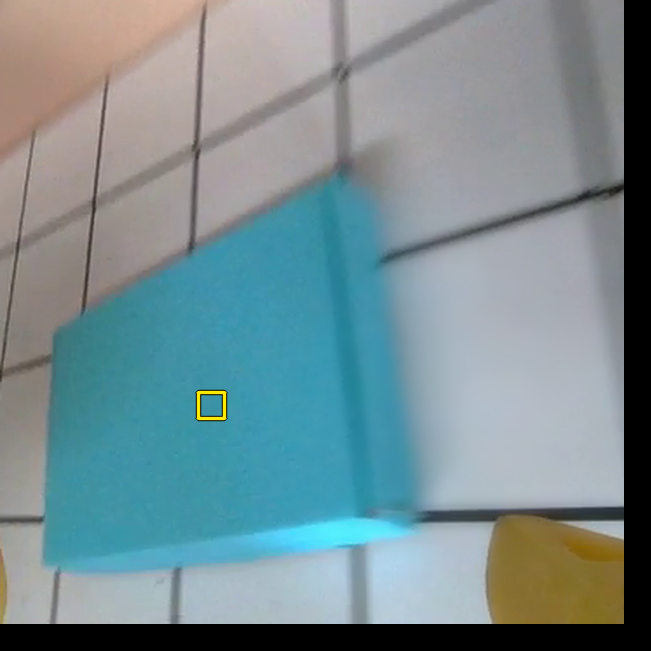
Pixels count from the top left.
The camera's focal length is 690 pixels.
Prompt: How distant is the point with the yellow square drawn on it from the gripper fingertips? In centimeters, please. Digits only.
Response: 19.5

